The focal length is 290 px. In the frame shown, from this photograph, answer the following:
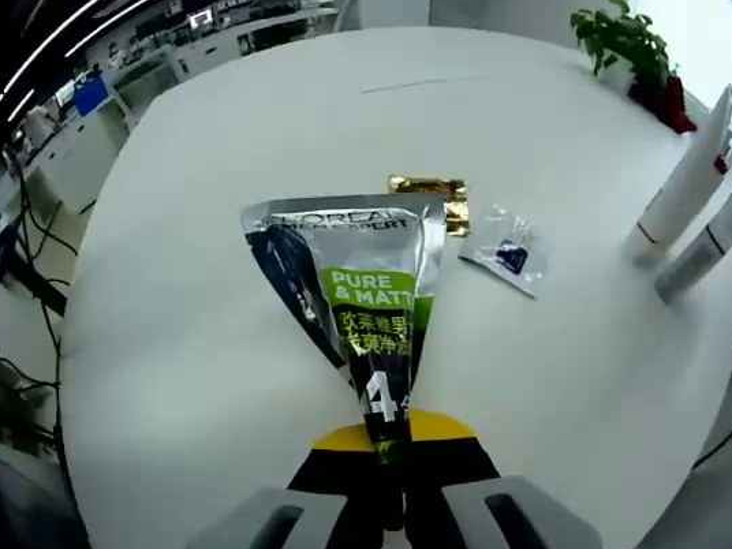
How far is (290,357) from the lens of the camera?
0.538ft

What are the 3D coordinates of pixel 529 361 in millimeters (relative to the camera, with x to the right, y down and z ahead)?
(99, 53, 151)

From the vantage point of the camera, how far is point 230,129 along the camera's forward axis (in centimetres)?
33.3

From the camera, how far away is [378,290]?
103mm

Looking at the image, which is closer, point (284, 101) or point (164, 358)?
point (164, 358)

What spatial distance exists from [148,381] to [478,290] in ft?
0.800

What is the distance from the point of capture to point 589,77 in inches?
21.42

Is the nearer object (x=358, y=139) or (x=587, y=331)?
(x=587, y=331)

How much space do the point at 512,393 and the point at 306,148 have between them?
0.285 m

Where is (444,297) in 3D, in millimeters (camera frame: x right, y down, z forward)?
(50, 14, 179)

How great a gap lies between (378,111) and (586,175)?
26.1cm

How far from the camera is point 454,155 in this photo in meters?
0.260

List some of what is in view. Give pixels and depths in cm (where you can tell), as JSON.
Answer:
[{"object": "gold sachet", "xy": [456, 209], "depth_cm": 21.7}, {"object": "clear sachet", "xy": [504, 249]}, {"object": "small bottle", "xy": [704, 242]}, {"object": "white table", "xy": [217, 224], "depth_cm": 22.9}]

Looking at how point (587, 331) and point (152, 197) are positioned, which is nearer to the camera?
point (587, 331)

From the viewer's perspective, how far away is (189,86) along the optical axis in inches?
21.70

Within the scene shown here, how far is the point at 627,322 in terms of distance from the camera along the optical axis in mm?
153

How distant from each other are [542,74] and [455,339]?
2.259ft

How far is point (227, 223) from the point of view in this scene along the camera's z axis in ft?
0.752
